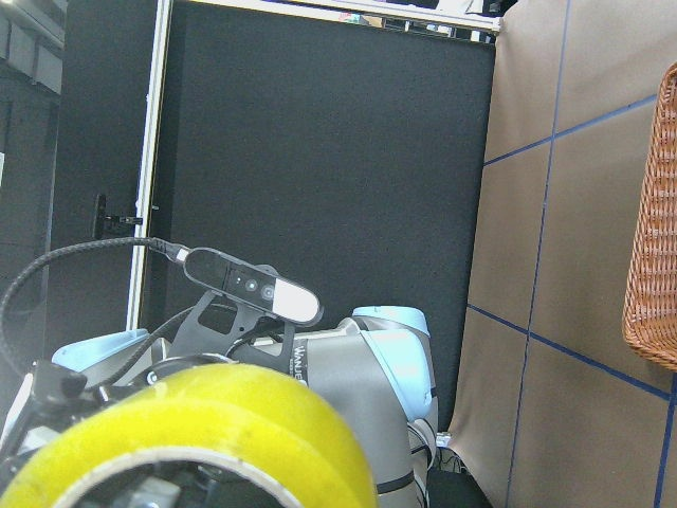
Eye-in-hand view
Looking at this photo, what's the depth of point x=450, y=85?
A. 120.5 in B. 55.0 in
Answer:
B
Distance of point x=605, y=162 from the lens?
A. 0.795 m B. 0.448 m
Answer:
A
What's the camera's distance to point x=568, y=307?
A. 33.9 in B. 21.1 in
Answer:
A
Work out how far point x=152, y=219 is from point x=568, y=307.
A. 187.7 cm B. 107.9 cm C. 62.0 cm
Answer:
B
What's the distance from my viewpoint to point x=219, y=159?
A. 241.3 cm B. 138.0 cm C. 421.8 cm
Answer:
B
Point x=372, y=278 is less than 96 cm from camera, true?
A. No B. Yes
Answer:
A
